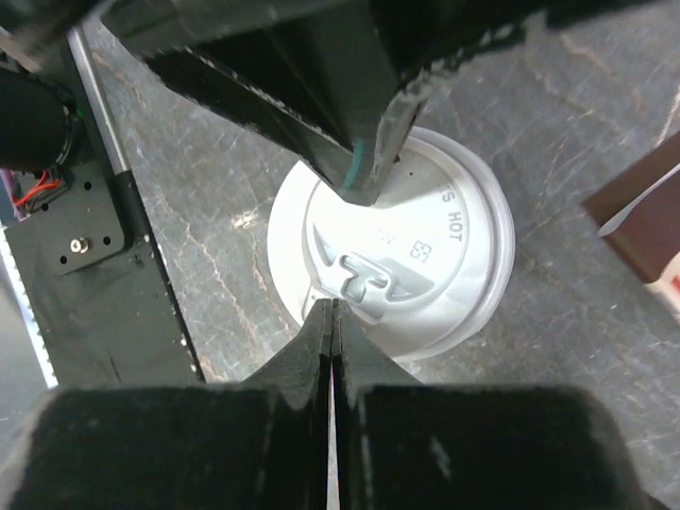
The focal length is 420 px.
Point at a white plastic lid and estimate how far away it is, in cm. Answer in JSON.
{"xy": [419, 262], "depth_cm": 14.3}
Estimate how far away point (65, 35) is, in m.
0.071
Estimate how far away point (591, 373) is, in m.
0.226
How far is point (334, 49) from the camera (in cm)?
7.4
